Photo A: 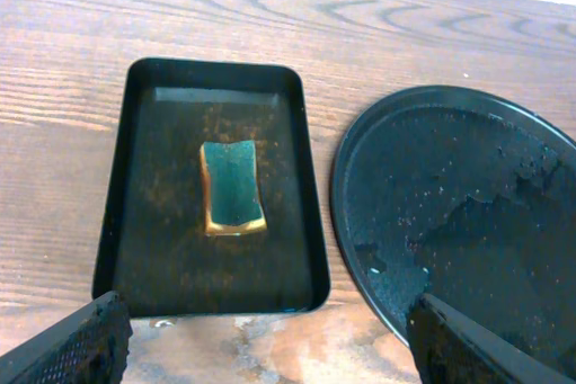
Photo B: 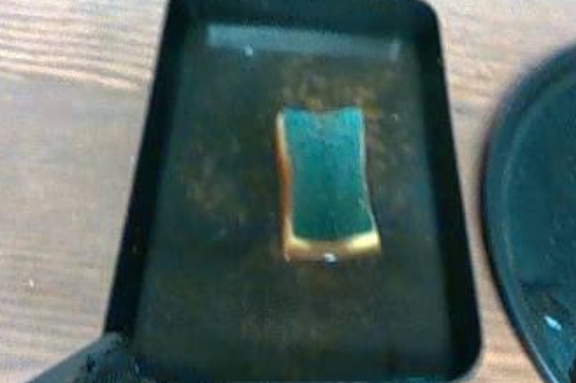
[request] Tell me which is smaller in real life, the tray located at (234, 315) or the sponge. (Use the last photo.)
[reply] The sponge
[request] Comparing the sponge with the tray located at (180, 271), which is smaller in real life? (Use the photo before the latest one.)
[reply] The sponge
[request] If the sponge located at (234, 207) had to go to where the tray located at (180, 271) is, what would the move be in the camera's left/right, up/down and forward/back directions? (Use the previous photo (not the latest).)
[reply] 4.5 cm to the left, then 5.6 cm down, then 1.1 cm back
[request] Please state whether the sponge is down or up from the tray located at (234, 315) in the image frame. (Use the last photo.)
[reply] Up
